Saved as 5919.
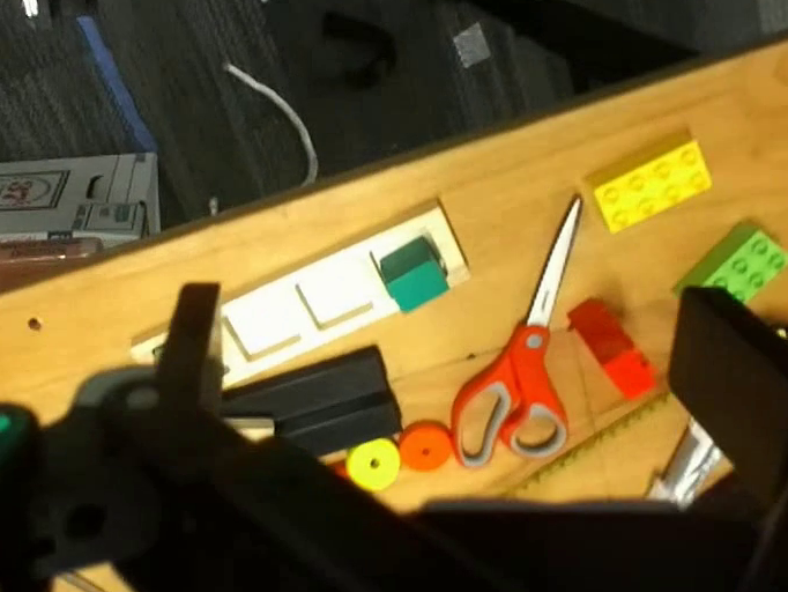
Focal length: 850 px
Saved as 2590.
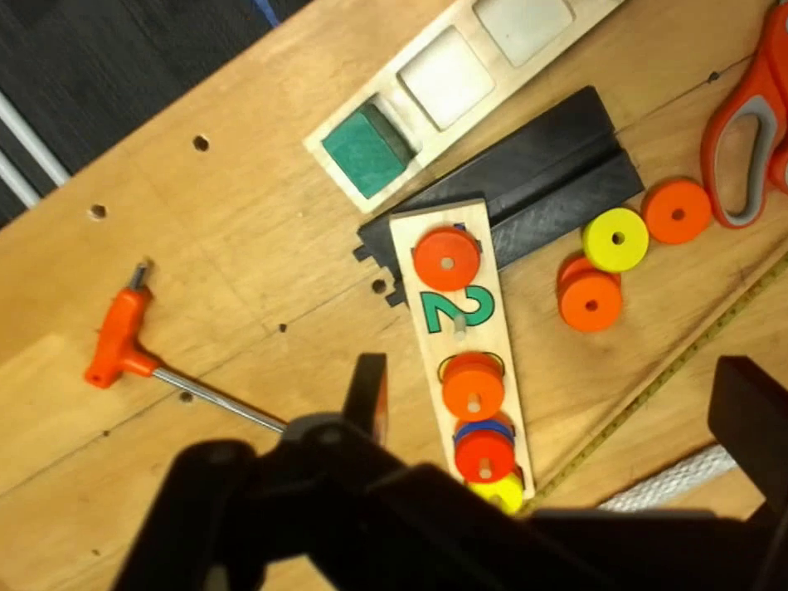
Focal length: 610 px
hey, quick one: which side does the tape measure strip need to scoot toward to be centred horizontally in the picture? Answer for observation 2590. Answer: left
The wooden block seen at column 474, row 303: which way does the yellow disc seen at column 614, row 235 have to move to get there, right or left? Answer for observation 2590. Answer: left
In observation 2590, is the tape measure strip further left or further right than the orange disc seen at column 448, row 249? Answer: right
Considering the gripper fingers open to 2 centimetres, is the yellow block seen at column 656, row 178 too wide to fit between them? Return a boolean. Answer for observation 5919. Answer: true
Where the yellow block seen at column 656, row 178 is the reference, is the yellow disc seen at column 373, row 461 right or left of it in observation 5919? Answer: left
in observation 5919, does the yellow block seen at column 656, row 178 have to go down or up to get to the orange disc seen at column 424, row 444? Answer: down
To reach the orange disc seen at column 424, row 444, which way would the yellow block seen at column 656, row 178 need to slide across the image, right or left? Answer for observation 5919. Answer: left
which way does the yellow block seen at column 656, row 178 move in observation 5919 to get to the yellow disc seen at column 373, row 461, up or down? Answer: down
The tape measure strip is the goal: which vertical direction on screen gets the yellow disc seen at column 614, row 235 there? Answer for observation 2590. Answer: down
